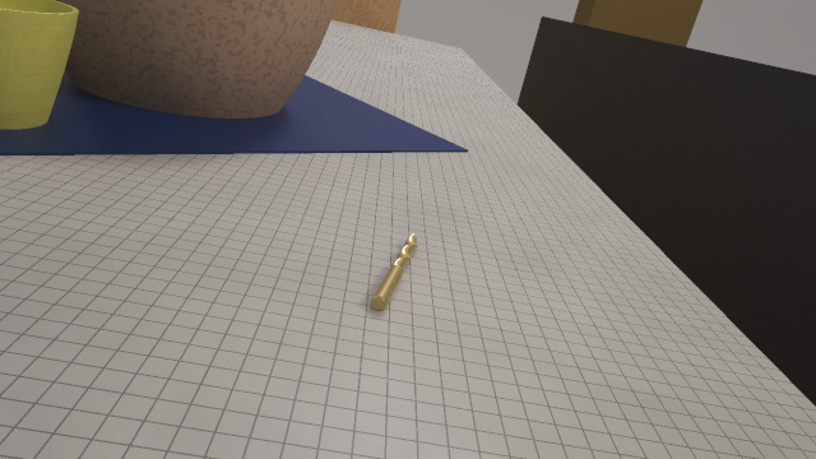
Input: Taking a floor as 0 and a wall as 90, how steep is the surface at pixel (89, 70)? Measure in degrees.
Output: 65
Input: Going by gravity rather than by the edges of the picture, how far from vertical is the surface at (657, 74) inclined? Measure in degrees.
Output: 0
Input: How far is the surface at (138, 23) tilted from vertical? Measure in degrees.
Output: 14
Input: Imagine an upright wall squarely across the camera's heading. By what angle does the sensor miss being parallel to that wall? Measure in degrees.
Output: 21
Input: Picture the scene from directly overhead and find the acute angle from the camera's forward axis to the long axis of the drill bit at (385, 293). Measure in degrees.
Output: 7
